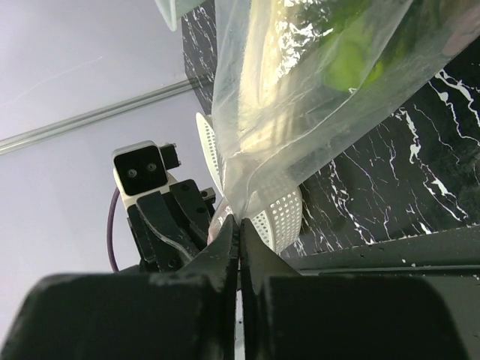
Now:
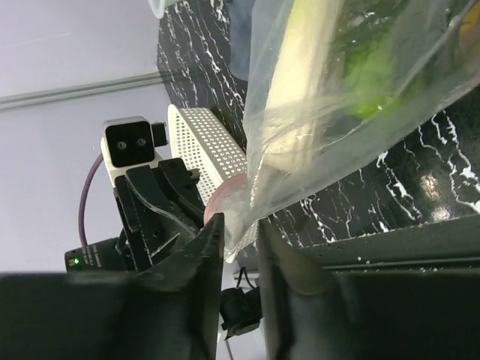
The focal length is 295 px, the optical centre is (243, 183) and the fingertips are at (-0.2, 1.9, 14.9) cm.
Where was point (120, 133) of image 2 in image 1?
[129, 161]
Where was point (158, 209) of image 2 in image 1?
[168, 239]
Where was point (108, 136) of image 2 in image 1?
[117, 166]
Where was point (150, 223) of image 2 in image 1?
[165, 252]
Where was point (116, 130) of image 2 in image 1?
[125, 158]
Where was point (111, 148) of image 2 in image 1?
[122, 177]
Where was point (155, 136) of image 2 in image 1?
[165, 159]
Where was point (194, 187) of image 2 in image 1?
[208, 209]
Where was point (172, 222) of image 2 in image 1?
[182, 253]
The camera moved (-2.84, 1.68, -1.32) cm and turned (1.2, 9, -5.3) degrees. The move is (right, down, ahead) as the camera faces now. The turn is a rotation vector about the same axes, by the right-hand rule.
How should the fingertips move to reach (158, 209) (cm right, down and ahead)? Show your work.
Same point in image 1: (168, 239)
Lens distortion: small
Corrected for the turn = (168, 239) rotated by (-1.2, -9, 5.3) degrees = (110, 239)
Disparity in x = 110 - 158 = -48 px
Pixels from centre = 110 - 243 = -133 px
Depth = (focal length × move right - pixels from centre × move ahead) / disparity = (295 × (-2.84) - (-133) × (-1.32)) / (-48) = (-837.8 - 175.56) / (-48) = -1013.36 / (-48) = 21.1 cm
Right of the camera = (x - centre x) × depth / focal length = (158 - 243) × 21.1 / 295 = -6.1 cm
Down from the camera = (y - centre y) × depth / focal length = (209 - 183) × 21.1 / 295 = 1.9 cm
From the fingertips = (right, down, depth) - fingertips = (-6.1, 1.9, 21.1) - (-0.2, 1.9, 14.9) = (-5.9, 0.0, 6.2) cm
Would the fingertips close on that exact spot? no
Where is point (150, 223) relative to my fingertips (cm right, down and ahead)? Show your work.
Same point in image 1: (165, 252)
Lens distortion: small
Corrected for the turn = (165, 252) rotated by (-1.2, -9, 5.3) degrees = (105, 253)
Disparity in x = 105 - 150 = -45 px
Pixels from centre = 105 - 243 = -138 px
Depth = (focal length × move right - pixels from centre × move ahead) / disparity = (295 × (-2.84) - (-138) × (-1.32)) / (-45) = (-837.8 - 182.16) / (-45) = -1019.96 / (-45) = 22.7 cm
Right of the camera = (x - centre x) × depth / focal length = (150 - 243) × 22.7 / 295 = -7.2 cm
Down from the camera = (y - centre y) × depth / focal length = (223 - 183) × 22.7 / 295 = 3.1 cm
From the fingertips = (right, down, depth) - fingertips = (-7.2, 3.1, 22.7) - (-0.2, 1.9, 14.9) = (-7.0, 1.2, 7.8) cm
Would the fingertips close on that exact spot? no
